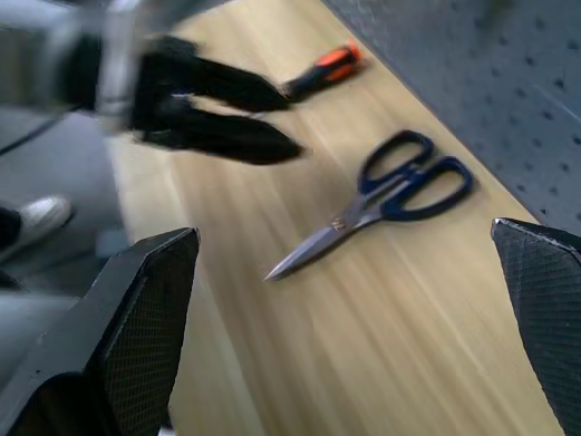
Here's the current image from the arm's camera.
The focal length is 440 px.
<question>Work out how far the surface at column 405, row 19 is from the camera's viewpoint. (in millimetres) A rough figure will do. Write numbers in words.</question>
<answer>Three hundred seventy-nine millimetres.</answer>
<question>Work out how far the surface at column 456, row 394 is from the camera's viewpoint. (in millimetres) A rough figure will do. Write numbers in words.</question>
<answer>Two hundred fifty-four millimetres.</answer>
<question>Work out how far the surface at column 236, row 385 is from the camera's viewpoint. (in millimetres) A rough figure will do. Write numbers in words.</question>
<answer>Two hundred eighty-four millimetres.</answer>
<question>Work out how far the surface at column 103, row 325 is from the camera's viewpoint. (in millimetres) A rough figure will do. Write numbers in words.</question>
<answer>Sixty-four millimetres.</answer>
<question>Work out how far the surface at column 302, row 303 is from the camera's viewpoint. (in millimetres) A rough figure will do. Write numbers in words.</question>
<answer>Three hundred seven millimetres.</answer>
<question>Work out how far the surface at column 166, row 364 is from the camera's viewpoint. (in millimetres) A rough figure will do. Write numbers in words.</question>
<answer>Eighty millimetres.</answer>
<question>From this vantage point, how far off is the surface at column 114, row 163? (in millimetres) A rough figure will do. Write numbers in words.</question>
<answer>Four hundred twenty-six millimetres.</answer>
